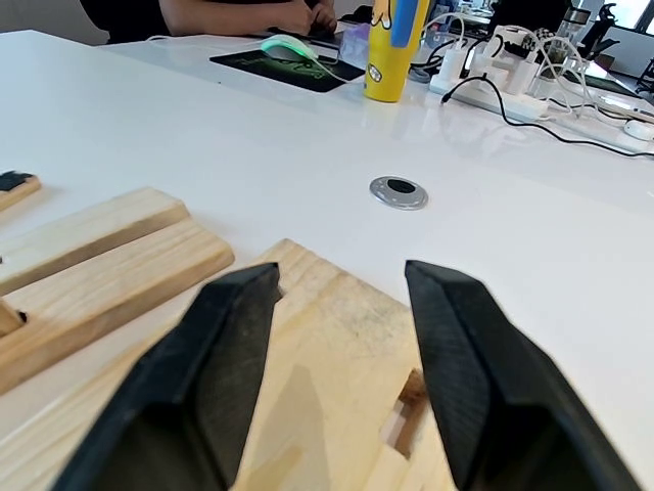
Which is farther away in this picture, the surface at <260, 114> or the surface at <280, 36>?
surface at <280, 36>
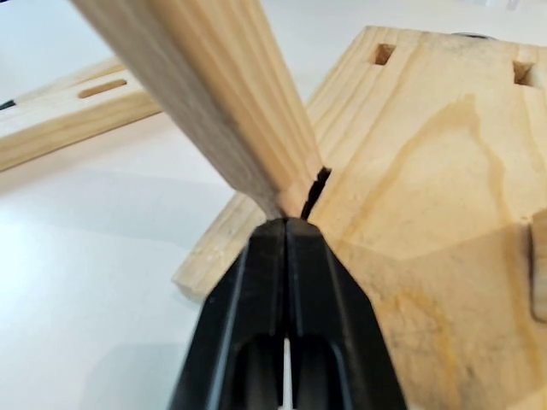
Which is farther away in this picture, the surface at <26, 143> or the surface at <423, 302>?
surface at <26, 143>
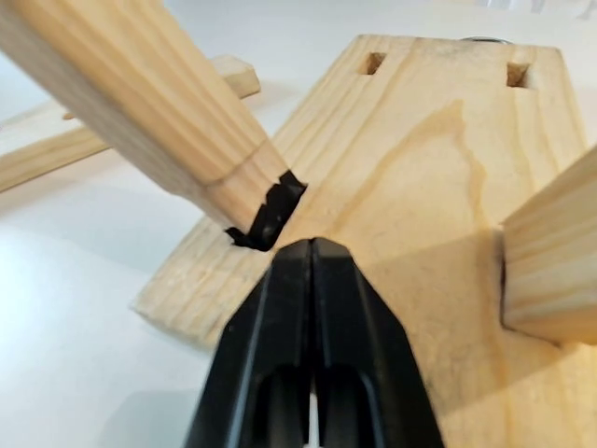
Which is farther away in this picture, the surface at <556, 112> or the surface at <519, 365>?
surface at <556, 112>
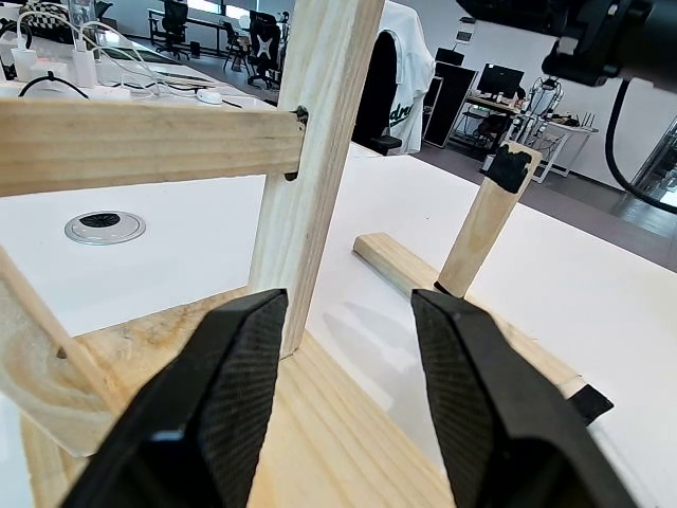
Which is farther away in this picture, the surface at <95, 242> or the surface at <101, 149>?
surface at <95, 242>
